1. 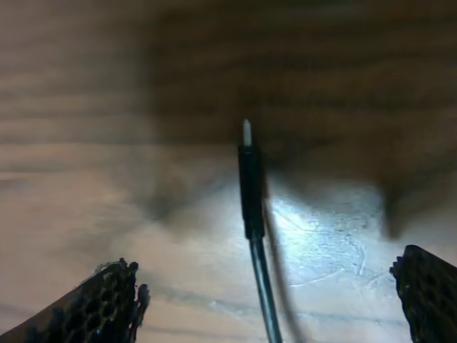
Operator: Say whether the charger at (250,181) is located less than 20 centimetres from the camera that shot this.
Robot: Yes
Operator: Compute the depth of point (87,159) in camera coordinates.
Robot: 11.4 centimetres
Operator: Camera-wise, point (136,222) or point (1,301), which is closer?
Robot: Point (136,222)
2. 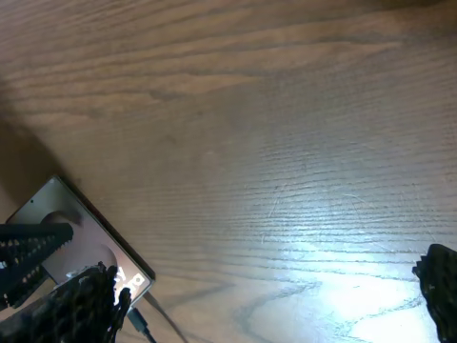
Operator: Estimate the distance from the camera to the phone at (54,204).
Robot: 35.4 centimetres
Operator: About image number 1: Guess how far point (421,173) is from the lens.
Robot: 8.9 centimetres
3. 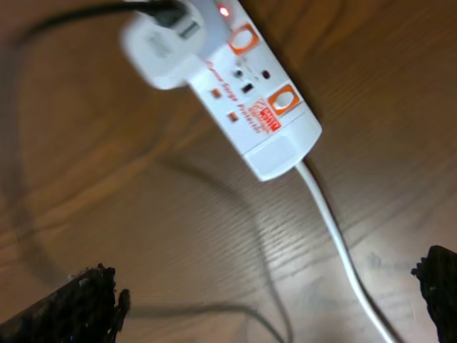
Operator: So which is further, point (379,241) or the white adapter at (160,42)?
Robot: Point (379,241)
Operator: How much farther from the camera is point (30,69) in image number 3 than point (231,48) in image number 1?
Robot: 20.6 centimetres
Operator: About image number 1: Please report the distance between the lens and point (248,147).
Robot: 9.7 centimetres
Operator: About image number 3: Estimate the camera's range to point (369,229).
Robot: 27.4 centimetres
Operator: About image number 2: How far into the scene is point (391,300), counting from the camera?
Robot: 23.5 centimetres
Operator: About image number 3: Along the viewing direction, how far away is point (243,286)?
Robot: 31.9 centimetres
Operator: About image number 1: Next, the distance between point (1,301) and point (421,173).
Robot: 19.0 centimetres
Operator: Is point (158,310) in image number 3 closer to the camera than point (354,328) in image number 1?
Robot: No
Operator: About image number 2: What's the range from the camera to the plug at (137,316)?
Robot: 34.8 centimetres
